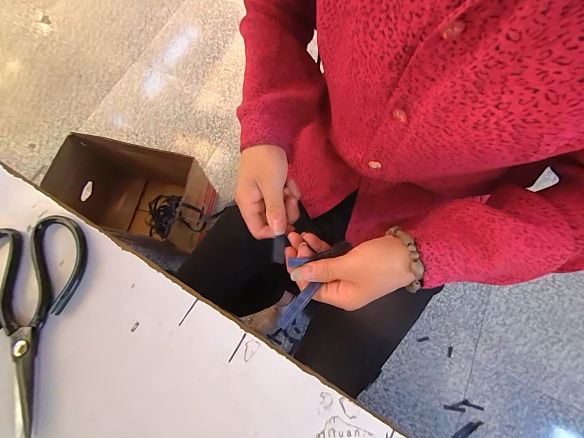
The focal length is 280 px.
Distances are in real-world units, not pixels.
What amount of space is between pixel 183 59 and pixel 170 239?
3.255ft

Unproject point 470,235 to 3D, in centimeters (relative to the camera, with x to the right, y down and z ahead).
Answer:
(15.7, 1.5, 24.7)

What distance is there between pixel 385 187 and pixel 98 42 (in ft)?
5.432

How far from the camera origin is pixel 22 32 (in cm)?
135.8

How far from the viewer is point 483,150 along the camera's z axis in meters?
0.201

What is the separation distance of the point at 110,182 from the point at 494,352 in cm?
153.3

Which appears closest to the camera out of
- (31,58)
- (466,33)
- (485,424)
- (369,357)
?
(466,33)

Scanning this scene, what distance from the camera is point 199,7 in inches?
56.43

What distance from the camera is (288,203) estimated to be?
0.314 metres

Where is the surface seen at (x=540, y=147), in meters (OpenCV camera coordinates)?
(0.158, -0.046, 0.178)

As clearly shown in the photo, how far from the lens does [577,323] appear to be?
0.993 m

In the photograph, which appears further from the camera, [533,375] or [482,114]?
[533,375]

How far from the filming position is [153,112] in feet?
4.082

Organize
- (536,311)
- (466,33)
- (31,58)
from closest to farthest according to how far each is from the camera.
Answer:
1. (466,33)
2. (536,311)
3. (31,58)

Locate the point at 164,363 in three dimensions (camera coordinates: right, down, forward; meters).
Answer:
(-0.114, 0.129, 0.251)

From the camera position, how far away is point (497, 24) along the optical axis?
0.513 ft

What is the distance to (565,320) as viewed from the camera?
99.6 centimetres

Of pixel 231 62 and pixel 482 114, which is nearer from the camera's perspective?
pixel 482 114

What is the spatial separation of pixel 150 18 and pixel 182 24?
0.160 metres

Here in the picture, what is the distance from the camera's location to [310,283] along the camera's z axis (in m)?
0.273

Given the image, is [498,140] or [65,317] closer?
[498,140]

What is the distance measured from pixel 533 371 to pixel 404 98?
1.194 m

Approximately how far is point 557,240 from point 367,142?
0.588ft
